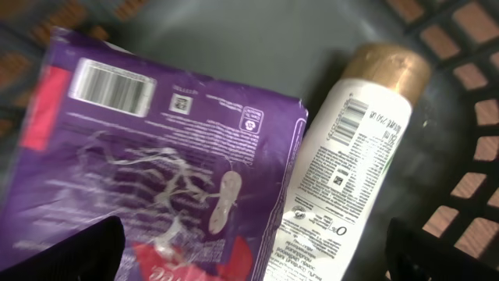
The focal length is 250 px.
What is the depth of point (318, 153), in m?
0.150
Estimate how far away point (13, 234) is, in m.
0.107
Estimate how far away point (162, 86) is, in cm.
11.5
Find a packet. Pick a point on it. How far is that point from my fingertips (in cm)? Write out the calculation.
Where the fingertips would meet: pixel (247, 231), depth ~ 9.5 cm
Packet: pixel (160, 144), depth ~ 11.2 cm
Ahead = object depth - fingertip depth = 11.2 - 9.5 = 1.7 cm
Right of the fingertips ~ -3.9 cm
Down from the fingertips ~ -3.2 cm
Total distance = sqrt(ahead**2 + right**2 + down**2) = sqrt(1.7**2 + (-3.9)**2 + (-3.2)**2) = 5.3 cm
